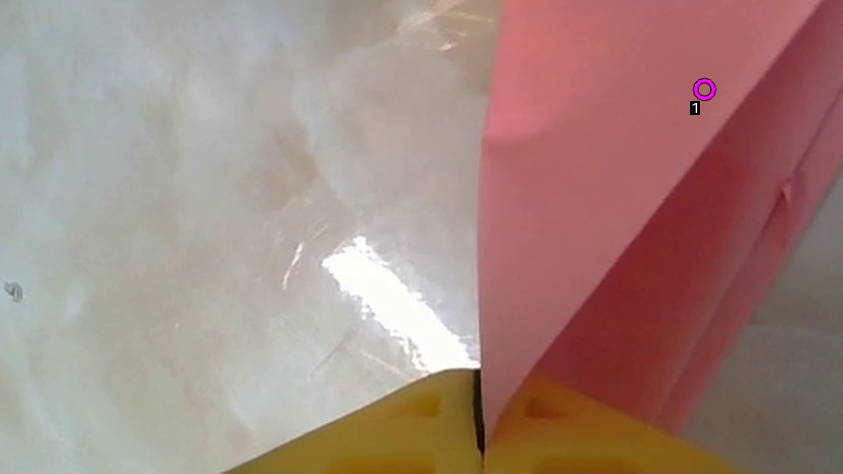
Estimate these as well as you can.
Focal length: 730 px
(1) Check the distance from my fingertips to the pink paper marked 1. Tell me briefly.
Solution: The gap from the gripper tips to the pink paper marked 1 is around 0.049 meters.
